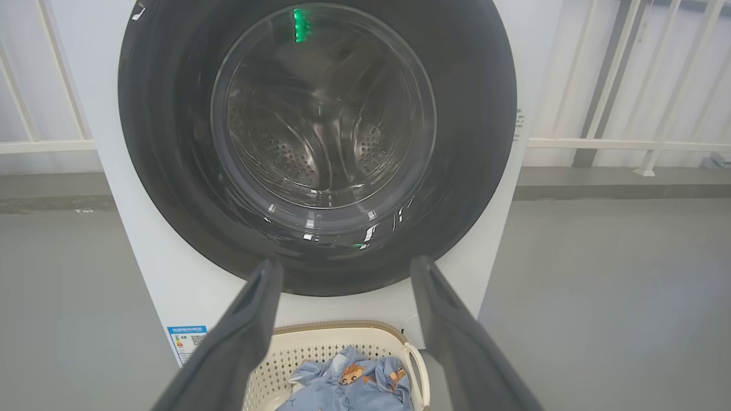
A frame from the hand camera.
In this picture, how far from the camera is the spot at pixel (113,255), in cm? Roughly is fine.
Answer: 90 centimetres
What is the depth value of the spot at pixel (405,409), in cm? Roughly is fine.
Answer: 46 centimetres
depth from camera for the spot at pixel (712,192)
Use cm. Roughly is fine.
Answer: 138 centimetres
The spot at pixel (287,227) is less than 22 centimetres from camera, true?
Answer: no
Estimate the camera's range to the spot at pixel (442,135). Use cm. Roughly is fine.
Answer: 44 centimetres
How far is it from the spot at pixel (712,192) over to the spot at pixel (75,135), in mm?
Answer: 2508 millimetres
